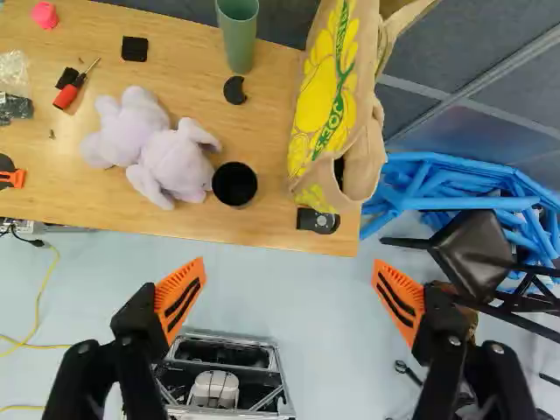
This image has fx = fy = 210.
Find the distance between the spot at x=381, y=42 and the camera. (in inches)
Around 14.9 in.
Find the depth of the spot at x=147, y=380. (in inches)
Around 3.4 in.
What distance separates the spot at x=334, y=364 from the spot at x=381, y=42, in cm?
Around 153.6 cm.
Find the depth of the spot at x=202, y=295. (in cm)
Around 117.9 cm.
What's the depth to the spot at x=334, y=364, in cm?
Around 128.6 cm.
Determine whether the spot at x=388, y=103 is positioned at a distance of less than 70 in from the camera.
Yep.
